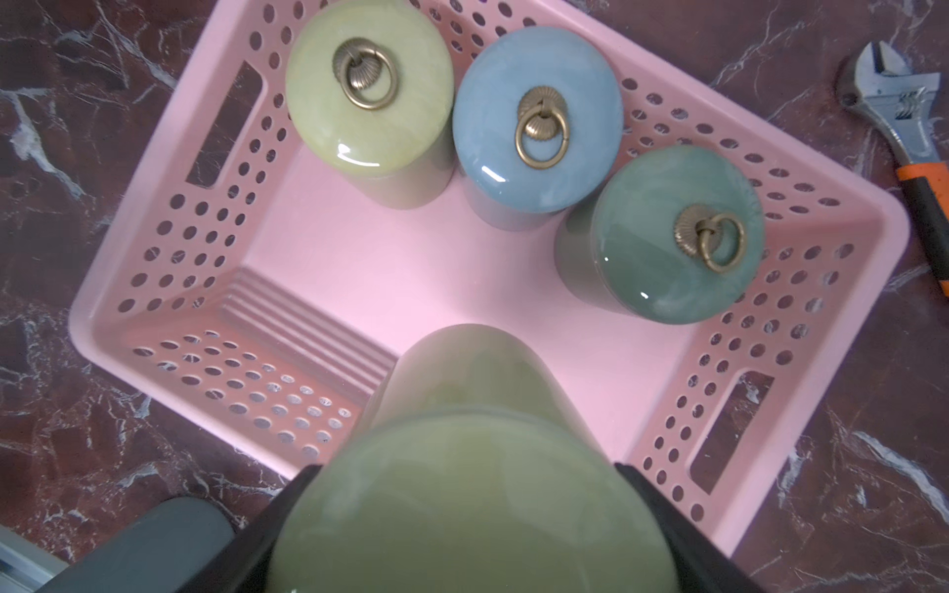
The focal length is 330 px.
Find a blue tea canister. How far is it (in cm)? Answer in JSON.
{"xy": [539, 102], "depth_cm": 14.3}
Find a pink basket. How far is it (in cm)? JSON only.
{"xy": [262, 332], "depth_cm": 24.6}
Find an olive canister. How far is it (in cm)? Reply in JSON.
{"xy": [370, 75], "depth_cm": 14.4}
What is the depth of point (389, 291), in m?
0.244
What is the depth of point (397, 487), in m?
0.058
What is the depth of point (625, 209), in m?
0.153
